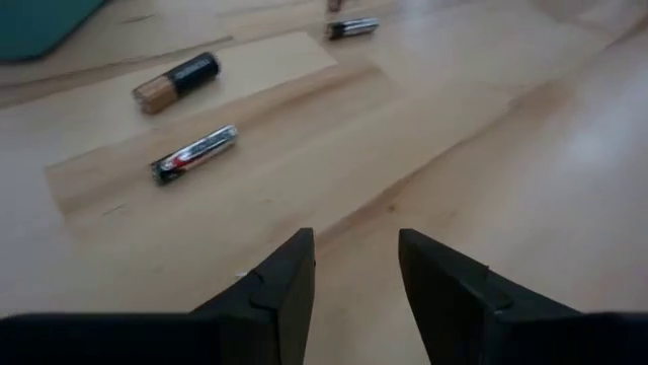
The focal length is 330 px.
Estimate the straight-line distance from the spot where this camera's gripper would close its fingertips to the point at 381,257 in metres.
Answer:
0.052

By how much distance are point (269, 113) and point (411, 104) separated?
0.095 meters

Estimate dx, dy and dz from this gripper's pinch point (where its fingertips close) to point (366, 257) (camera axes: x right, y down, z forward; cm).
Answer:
(0.9, 1.5, 4.5)

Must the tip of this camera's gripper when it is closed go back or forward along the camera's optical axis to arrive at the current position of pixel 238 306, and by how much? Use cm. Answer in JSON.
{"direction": "back", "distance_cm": 5.1}

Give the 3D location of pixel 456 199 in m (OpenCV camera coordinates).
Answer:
(0.073, 0.008, 0.184)

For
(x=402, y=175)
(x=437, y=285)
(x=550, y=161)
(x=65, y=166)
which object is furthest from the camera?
(x=550, y=161)

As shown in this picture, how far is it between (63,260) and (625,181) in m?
0.323

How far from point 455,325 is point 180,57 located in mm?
205

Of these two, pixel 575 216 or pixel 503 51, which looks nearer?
pixel 575 216

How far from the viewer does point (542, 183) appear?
206 mm

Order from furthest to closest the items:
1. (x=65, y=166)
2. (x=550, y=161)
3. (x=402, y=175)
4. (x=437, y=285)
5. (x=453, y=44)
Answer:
(x=453, y=44) → (x=550, y=161) → (x=402, y=175) → (x=65, y=166) → (x=437, y=285)

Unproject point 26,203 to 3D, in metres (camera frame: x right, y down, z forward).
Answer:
(-0.125, 0.007, 0.136)

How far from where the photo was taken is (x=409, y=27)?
0.271 meters

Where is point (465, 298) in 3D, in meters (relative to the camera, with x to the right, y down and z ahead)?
(0.028, 0.023, 0.065)

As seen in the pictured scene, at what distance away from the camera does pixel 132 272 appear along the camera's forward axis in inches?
5.13

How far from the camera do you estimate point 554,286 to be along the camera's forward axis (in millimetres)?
167

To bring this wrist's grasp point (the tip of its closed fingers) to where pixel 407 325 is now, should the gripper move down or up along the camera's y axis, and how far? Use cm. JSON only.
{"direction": "down", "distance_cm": 4.2}

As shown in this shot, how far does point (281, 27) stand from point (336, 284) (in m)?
0.186

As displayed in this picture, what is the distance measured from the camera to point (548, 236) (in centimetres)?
18.4

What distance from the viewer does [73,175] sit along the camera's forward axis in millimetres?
146

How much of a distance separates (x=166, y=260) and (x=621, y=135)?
0.323 m

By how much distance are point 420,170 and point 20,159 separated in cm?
19.7

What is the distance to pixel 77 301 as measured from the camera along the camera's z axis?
121mm

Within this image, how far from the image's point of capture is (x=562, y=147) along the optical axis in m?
0.228

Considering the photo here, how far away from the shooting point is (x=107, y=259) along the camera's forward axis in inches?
5.15

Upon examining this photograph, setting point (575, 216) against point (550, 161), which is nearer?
point (575, 216)

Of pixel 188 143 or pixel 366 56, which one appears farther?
pixel 366 56
